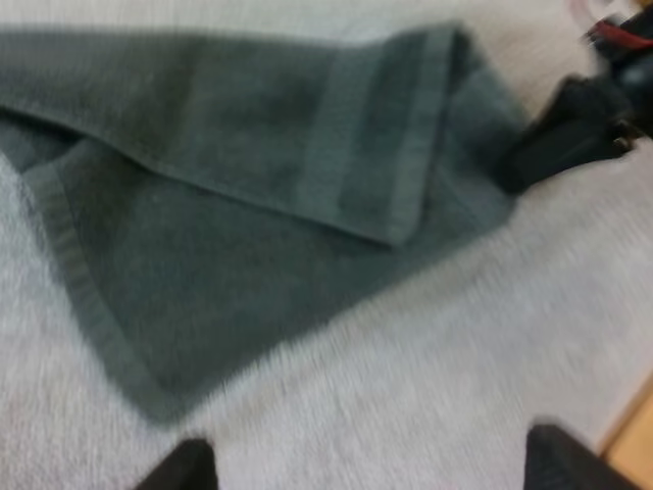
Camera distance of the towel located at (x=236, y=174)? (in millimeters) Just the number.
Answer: 299
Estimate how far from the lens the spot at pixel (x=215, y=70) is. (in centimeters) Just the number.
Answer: 31.2
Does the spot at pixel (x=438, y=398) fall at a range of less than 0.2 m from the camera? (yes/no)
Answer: No
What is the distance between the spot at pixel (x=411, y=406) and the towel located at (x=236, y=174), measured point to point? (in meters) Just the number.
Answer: 0.141
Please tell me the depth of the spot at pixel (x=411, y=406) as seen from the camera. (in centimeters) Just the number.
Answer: 30.2
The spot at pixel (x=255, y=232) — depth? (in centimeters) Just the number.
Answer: 29.6
